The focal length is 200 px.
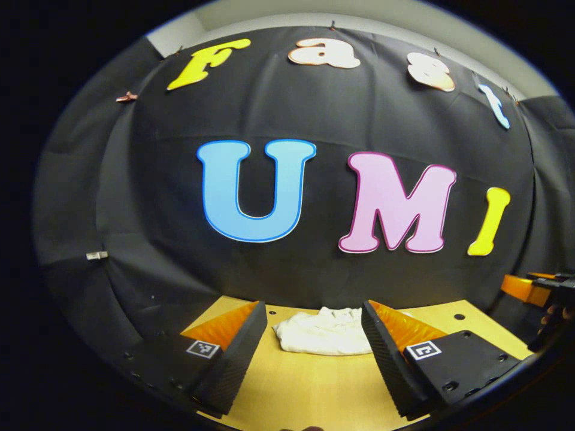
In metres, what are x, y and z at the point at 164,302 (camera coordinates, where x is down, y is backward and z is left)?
(0.384, -0.582, 0.517)

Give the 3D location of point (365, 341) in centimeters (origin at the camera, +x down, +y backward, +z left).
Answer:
(42.6, -41.5, -21.3)

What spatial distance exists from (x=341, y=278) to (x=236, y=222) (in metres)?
0.372

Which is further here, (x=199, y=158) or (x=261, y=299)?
(x=261, y=299)

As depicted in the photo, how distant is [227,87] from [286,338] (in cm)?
91.6

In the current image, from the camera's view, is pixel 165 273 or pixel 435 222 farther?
pixel 165 273

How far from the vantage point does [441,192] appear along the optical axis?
0.427m

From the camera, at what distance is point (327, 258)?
53.4cm

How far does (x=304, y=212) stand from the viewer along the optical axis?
1.678 feet

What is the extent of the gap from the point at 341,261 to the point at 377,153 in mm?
368

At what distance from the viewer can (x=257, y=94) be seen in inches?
19.04

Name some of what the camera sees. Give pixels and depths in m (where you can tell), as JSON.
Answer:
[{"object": "white garment", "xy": [323, 332], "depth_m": 0.470}, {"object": "wooden table", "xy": [317, 383]}]

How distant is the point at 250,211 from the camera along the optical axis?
0.528 meters

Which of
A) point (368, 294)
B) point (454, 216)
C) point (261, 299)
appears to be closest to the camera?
point (454, 216)

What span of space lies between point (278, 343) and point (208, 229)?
0.445m

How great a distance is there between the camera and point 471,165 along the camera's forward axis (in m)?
0.381

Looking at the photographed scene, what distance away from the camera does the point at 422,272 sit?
487 millimetres

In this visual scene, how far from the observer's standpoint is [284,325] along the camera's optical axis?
20.49 inches
